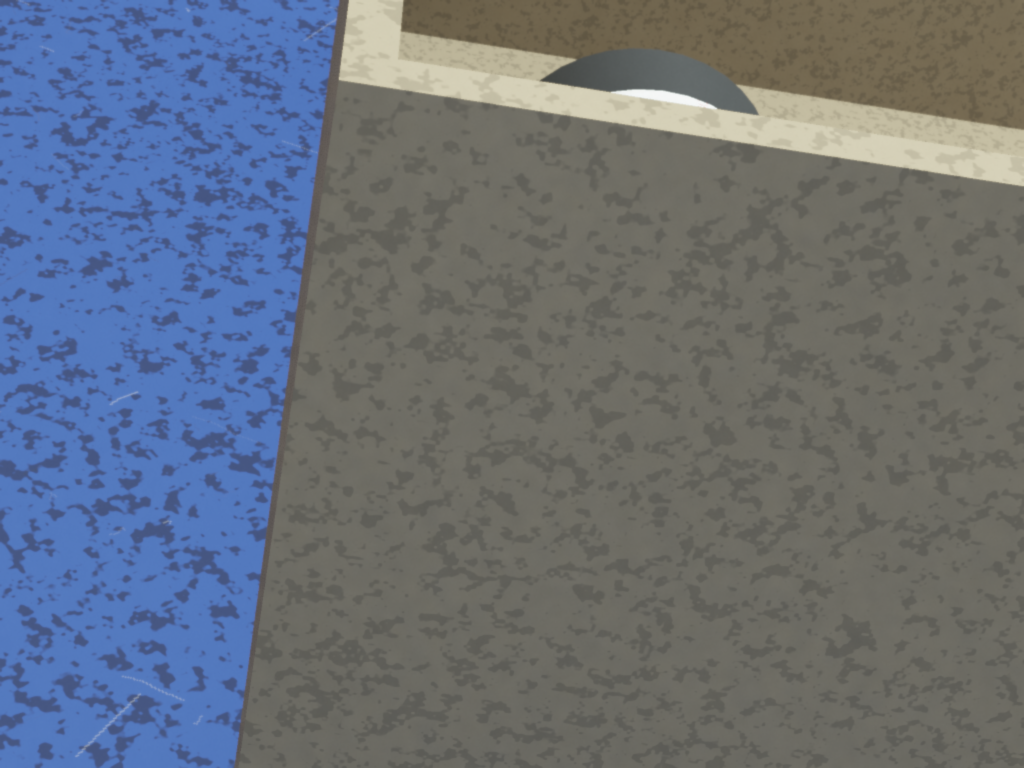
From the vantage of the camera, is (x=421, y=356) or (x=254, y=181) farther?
(x=254, y=181)

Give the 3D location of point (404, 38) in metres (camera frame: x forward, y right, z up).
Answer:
(0.488, -0.025, 0.081)

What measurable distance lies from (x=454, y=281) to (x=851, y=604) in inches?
2.02

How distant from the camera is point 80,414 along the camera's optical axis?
374mm

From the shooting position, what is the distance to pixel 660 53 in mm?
393

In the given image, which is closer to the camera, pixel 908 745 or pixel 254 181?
pixel 908 745

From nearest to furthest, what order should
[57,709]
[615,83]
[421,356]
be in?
[421,356], [57,709], [615,83]

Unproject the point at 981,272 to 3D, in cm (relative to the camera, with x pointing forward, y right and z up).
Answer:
(16.7, 3.8, 0.9)

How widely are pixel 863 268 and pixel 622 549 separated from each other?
3.6 centimetres

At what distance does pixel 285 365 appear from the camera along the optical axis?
394 millimetres

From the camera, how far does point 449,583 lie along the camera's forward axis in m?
0.19

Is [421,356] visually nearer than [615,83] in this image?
Yes

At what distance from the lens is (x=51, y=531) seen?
1.150 ft

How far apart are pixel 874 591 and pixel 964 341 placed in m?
0.03

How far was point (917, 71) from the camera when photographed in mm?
496

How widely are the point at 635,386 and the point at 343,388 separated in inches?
0.96

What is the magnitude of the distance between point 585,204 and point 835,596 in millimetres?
49

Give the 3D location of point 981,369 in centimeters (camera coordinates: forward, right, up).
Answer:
(17.3, 3.9, 0.1)

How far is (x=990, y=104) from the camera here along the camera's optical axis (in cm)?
50.2

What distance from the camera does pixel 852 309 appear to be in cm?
16.9

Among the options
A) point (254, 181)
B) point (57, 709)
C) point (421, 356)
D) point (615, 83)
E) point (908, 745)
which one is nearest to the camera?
point (421, 356)

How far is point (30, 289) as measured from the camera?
398 mm
